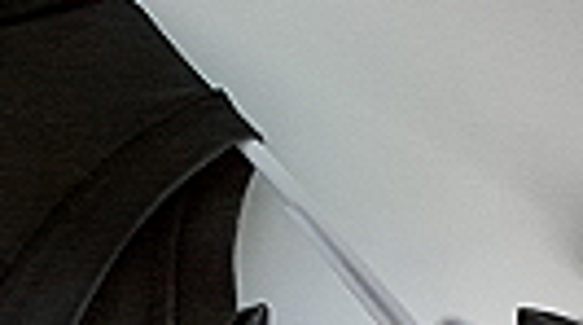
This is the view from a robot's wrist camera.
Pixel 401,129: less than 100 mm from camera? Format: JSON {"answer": false}
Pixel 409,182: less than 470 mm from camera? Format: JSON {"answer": true}
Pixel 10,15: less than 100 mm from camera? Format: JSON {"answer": false}
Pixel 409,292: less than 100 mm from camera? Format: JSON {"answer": false}
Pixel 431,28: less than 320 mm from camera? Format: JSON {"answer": true}
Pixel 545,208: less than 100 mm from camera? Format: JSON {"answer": false}
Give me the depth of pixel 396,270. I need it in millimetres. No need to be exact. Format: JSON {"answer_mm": 211}
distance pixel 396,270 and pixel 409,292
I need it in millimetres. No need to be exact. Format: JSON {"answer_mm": 14}
